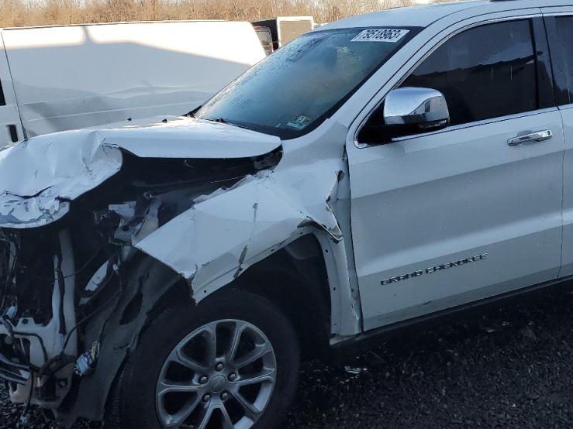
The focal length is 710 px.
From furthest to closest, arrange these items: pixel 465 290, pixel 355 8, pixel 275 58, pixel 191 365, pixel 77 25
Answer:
pixel 355 8
pixel 77 25
pixel 275 58
pixel 465 290
pixel 191 365

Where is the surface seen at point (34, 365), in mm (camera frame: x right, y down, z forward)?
(-969, 589, 2863)

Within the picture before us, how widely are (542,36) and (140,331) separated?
2579 mm

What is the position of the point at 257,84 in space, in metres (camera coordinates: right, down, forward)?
(-0.16, -0.73, 4.10)

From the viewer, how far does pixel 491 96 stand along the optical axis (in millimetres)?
3571

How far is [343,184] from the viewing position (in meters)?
3.19

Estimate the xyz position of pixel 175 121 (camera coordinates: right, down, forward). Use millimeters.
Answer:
(-582, -491, 3907)

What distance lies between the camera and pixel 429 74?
3.47 m

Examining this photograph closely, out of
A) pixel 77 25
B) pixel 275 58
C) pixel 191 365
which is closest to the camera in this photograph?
pixel 191 365

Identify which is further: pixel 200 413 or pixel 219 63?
pixel 219 63

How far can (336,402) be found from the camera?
3663 mm

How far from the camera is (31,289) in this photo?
10.1ft

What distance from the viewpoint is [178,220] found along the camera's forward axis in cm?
284

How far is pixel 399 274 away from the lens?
3323 millimetres

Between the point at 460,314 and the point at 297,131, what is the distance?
1249mm

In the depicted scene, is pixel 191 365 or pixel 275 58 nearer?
pixel 191 365

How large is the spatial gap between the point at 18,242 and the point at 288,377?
1.27 metres

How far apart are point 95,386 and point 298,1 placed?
7542cm

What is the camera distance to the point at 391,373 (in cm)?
391

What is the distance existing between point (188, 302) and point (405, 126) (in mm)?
1266

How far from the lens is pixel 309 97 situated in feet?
11.8

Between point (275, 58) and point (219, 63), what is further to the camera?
point (219, 63)

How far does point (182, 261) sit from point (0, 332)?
87 cm
